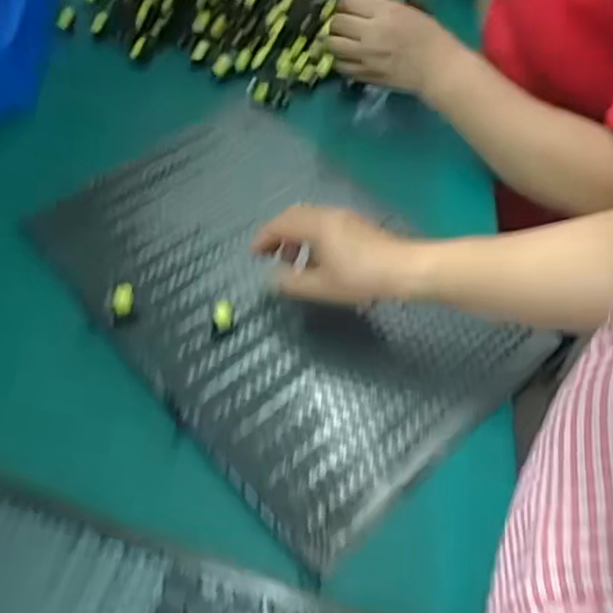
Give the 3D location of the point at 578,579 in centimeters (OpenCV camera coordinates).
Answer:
(8.8, 8.8, 19.1)

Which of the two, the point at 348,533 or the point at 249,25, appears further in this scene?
the point at 249,25

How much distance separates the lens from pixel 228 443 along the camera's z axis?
0.436m

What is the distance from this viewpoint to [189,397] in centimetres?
46.0

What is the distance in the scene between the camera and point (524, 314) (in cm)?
40.1

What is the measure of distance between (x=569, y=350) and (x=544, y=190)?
15.5 cm

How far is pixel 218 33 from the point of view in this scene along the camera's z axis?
2.259 ft

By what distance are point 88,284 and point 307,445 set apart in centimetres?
23.9

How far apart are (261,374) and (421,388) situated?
0.128 metres

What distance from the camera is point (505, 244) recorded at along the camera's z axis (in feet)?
1.327

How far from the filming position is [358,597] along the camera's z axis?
0.374m

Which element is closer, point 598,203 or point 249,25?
point 598,203

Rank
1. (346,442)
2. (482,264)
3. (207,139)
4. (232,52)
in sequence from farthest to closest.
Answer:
(232,52), (207,139), (346,442), (482,264)

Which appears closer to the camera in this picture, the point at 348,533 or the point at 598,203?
the point at 348,533

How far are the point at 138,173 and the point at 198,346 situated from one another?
21.0 cm

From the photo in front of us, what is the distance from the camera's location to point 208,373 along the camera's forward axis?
1.547 feet

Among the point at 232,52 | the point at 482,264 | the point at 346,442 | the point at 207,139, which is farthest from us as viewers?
the point at 232,52

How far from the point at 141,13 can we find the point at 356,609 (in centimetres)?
65.0

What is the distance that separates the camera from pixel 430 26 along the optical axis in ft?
1.773

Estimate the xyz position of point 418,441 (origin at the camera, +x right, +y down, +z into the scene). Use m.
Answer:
(0.084, 0.101, 0.446)

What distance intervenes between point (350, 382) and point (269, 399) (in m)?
0.065

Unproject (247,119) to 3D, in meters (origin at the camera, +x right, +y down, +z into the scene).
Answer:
(-0.063, -0.197, 0.627)

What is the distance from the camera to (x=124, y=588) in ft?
1.268
